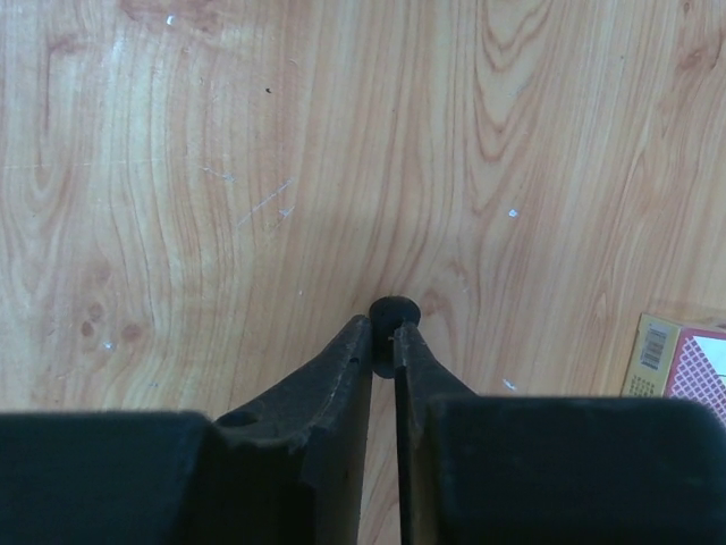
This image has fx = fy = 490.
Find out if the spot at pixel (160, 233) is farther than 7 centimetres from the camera yes
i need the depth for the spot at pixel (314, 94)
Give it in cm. roughly 14.6 centimetres
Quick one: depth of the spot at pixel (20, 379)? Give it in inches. roughly 5.6 inches
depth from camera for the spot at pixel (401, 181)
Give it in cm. roughly 15.6 centimetres
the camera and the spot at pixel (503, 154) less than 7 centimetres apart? no
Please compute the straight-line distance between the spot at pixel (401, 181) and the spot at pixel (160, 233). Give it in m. roughly 0.073 metres
